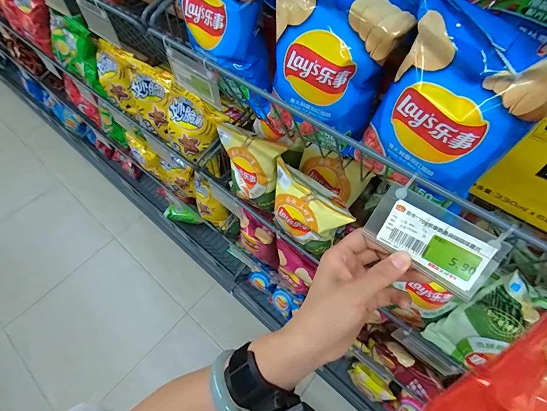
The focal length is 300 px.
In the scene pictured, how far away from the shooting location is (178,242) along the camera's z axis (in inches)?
53.78

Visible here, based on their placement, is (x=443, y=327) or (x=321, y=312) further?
(x=443, y=327)

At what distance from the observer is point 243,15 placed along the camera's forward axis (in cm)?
35.6

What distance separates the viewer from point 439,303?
1.589 feet

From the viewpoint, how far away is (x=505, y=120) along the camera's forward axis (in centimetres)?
24.1

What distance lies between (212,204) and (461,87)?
0.729 metres

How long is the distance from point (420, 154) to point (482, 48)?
97mm

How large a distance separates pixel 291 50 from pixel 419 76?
0.440ft

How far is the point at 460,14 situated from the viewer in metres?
0.253

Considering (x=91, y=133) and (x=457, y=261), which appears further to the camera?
(x=91, y=133)

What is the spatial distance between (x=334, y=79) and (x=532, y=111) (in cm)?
17.0

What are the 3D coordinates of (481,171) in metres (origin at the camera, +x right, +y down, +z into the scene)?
(0.200, -0.032, 0.292)

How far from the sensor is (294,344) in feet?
0.854

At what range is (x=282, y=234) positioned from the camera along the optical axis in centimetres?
57.5

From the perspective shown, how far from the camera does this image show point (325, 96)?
1.109ft

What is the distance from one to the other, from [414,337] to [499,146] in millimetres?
371

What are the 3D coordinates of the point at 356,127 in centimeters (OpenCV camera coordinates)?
(10.3, -9.7, 37.7)

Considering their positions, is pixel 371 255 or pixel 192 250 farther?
pixel 192 250

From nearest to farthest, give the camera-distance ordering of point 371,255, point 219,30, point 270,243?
point 371,255 < point 219,30 < point 270,243

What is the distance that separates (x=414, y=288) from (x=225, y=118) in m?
0.472

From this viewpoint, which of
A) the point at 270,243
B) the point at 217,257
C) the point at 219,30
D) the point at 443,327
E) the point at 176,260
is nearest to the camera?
the point at 219,30

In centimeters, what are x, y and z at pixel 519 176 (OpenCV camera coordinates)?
(26.5, -3.1, 32.8)

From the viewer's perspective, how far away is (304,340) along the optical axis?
0.257 m
